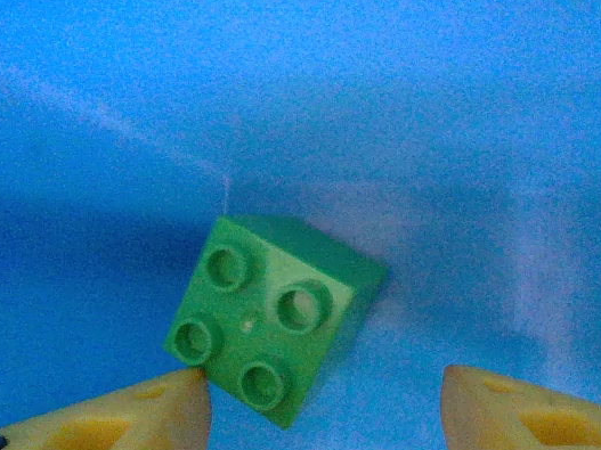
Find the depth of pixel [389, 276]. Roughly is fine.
0.12m
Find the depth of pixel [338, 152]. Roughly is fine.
0.10m
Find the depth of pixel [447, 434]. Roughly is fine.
0.09m
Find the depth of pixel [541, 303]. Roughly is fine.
0.11m
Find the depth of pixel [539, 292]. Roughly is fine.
0.11m
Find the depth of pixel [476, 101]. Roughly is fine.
0.07m
